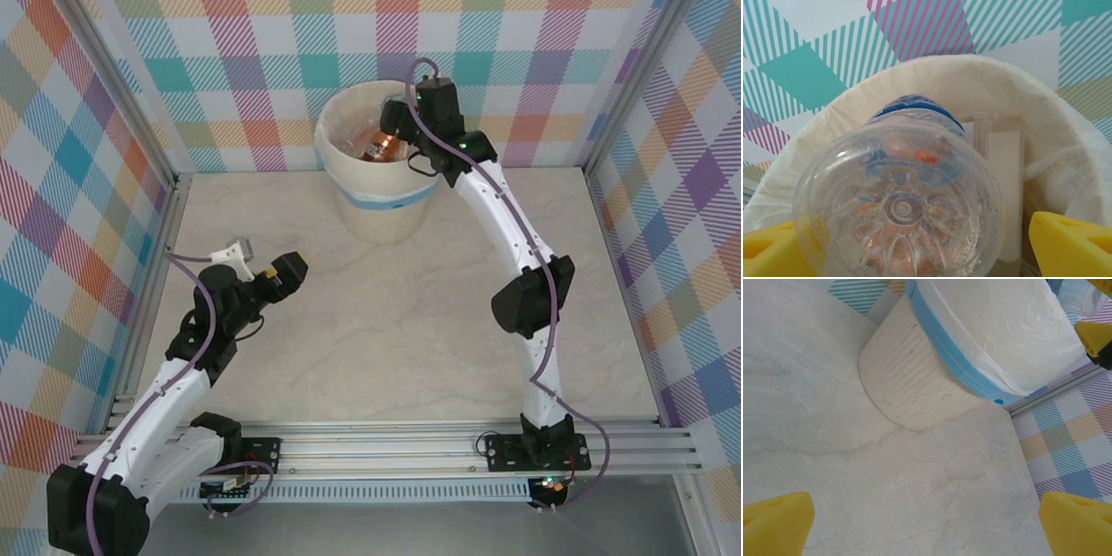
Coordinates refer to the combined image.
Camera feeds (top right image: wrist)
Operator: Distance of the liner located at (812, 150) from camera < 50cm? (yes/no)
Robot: yes
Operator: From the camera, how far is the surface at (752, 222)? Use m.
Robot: 0.201m
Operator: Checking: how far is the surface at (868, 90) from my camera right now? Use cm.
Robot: 24.4cm
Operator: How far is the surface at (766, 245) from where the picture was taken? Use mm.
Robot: 69mm
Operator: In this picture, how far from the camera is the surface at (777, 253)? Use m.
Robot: 0.063m
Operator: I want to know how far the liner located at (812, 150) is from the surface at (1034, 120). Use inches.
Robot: 8.6in
